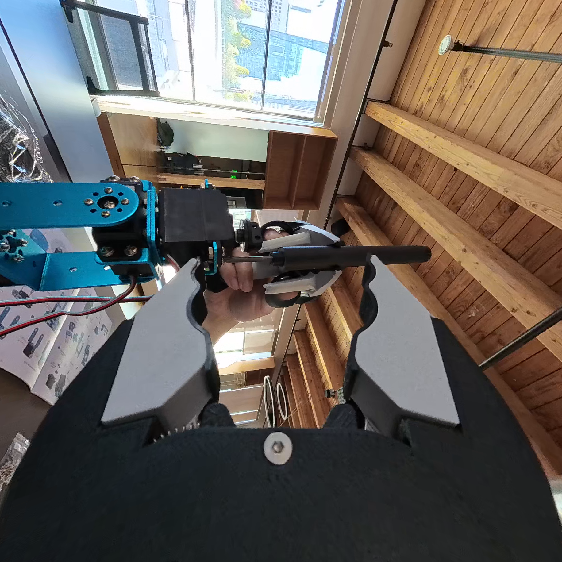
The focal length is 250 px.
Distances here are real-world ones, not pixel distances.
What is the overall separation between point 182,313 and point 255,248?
0.08 meters

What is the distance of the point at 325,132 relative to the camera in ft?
9.53

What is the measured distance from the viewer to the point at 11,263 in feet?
0.41

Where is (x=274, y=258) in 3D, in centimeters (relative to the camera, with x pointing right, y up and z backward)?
(-0.4, 1.6, -17.3)

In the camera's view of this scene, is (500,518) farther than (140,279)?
No

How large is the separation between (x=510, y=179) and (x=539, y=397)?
57.80 inches

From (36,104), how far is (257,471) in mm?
1656

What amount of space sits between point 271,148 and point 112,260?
3.10 meters

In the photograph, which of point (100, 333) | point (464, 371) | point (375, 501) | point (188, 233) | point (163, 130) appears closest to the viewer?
point (375, 501)

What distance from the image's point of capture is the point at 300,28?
2.56 m

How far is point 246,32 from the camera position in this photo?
2.53 meters

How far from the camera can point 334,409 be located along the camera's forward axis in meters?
0.06

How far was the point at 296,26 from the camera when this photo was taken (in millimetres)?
2544

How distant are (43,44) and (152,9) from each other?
1.95m

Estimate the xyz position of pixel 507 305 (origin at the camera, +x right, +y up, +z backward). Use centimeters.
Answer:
(143.9, -15.2, -154.8)

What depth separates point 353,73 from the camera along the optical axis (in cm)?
266.9

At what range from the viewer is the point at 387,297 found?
96 millimetres

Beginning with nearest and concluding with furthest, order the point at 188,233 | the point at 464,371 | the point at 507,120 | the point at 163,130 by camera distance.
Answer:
1. the point at 464,371
2. the point at 188,233
3. the point at 507,120
4. the point at 163,130

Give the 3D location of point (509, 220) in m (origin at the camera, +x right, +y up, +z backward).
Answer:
(1.677, 0.447, -1.778)

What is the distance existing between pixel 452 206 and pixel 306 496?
2765mm

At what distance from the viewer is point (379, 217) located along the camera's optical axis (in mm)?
3264

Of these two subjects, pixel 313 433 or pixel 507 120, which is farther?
pixel 507 120
